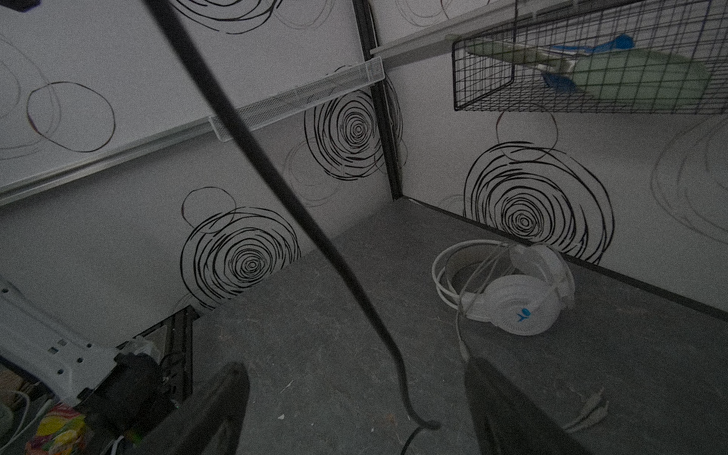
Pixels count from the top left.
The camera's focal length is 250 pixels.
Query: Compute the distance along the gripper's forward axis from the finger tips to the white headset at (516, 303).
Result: Roughly 216mm.
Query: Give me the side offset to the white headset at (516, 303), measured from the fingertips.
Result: 235mm to the right.
